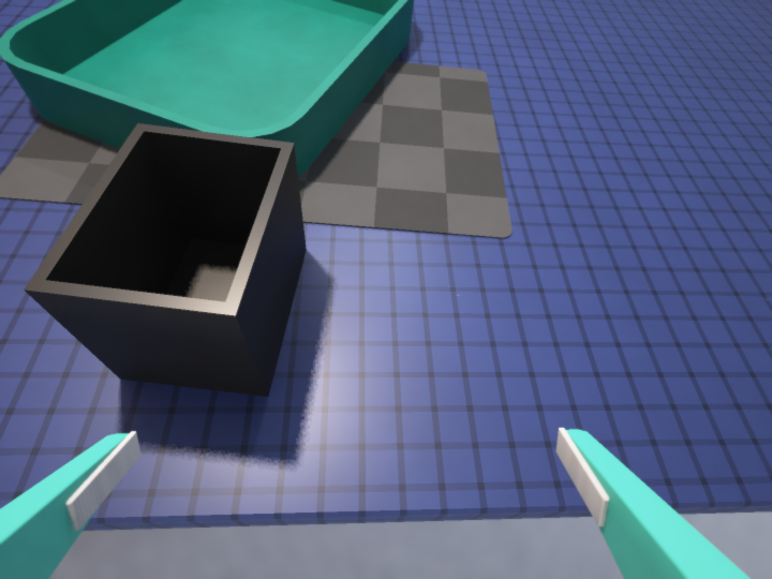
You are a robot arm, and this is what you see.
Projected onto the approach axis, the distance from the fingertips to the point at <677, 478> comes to 9.6 cm.
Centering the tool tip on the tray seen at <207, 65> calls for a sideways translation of 14.7 cm to the left.
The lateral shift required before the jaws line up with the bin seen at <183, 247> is 11.4 cm to the left.
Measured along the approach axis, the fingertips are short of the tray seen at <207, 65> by 33.3 cm.
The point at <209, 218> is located 19.8 cm from the end effector's fingertips.
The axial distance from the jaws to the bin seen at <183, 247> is 17.5 cm.
